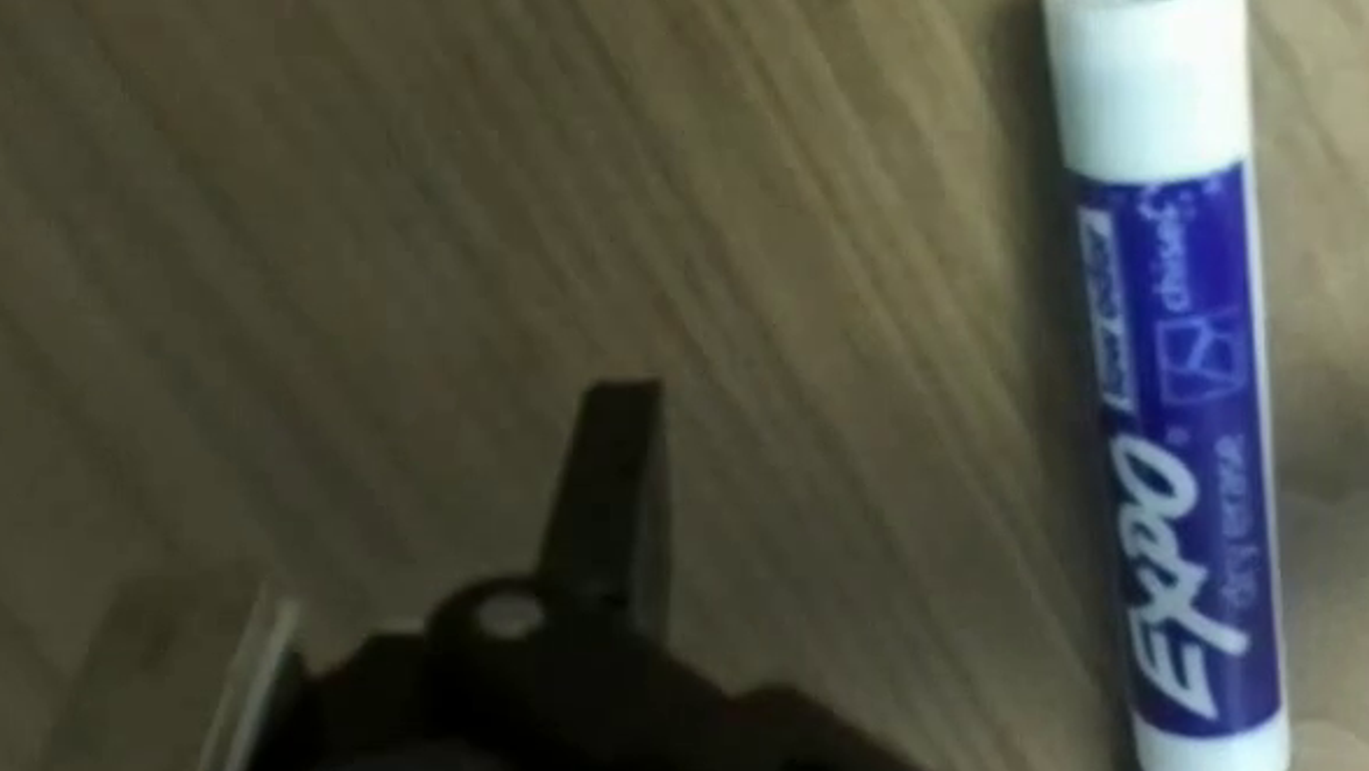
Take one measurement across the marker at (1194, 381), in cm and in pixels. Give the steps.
Physical span ≈ 1.6 cm
Opposite edges: (1099, 387), (1266, 377)
Span in pixels = √((1266 - 1099)² + (387 - 377)²) = 167 px
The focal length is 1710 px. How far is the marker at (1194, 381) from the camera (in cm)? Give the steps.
Depth = focal length · physical span / span in pixels = 1710 · 1.6 / 167 = 16.4 cm
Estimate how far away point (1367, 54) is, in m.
0.171
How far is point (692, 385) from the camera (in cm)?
18.2
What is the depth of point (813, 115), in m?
0.172
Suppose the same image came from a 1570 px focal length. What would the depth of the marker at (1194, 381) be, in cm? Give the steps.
Depth = focal length · physical span / span in pixels = 1570 · 1.6 / 167 = 15.0 cm
